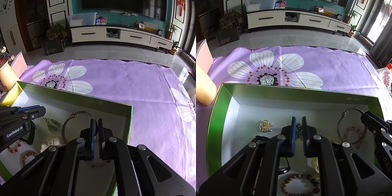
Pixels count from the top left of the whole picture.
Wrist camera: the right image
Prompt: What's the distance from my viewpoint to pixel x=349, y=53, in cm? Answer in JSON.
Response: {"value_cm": 33.0}

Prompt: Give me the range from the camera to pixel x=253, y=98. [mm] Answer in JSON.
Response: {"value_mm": 141}

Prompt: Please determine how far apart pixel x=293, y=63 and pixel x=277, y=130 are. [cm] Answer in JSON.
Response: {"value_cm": 17.9}

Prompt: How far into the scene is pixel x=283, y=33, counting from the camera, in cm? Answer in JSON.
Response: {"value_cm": 121.1}

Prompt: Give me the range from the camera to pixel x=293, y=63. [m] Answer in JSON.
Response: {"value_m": 0.243}

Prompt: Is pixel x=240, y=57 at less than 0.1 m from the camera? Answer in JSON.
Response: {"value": false}

